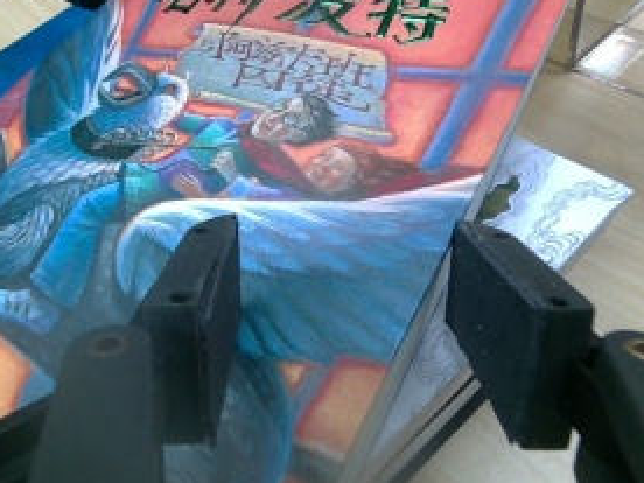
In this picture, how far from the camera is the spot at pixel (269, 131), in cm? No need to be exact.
12
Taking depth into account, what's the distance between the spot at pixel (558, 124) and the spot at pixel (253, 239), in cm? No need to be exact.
18
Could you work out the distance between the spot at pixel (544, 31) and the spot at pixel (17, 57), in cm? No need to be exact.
21
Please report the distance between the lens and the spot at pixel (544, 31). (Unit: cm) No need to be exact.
12
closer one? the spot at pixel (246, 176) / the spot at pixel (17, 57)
spot at pixel (246, 176)
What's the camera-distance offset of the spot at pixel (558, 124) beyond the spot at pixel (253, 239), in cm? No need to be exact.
13
